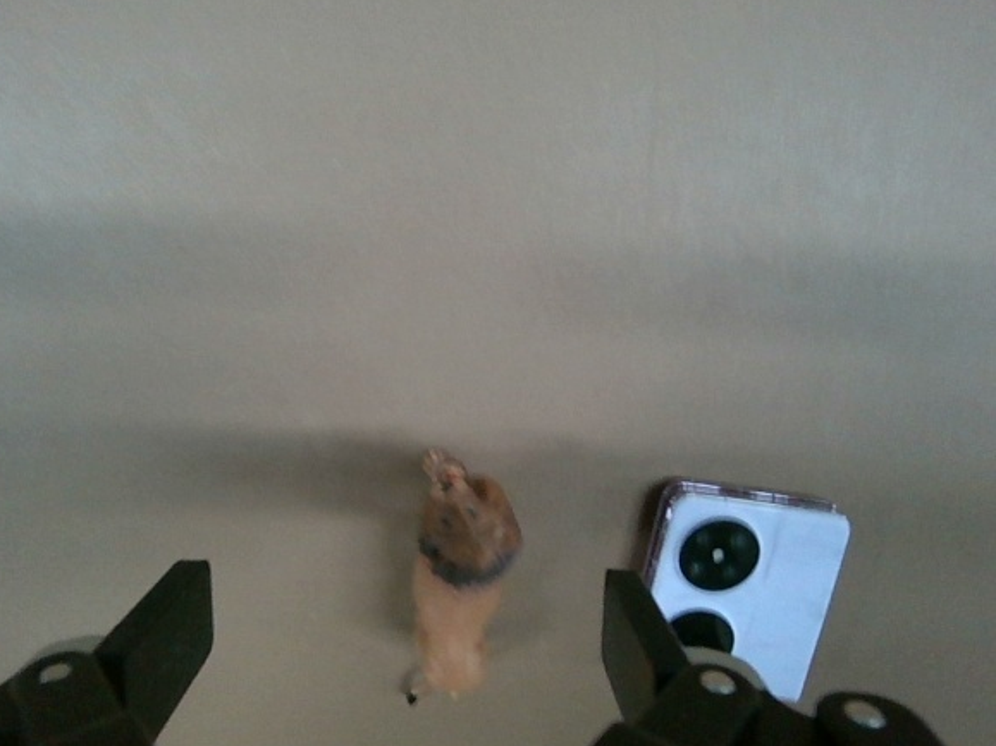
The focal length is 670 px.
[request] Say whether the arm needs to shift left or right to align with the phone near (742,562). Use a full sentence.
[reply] Horizontally, the phone near (742,562) is offset from the gripper to the right.
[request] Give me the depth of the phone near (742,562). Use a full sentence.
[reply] As far as I can tell, the phone near (742,562) is 26.1 cm from the camera.
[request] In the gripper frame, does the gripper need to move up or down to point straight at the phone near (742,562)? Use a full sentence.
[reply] In the gripper's own frame, the vertical direction toward the phone near (742,562) is down.
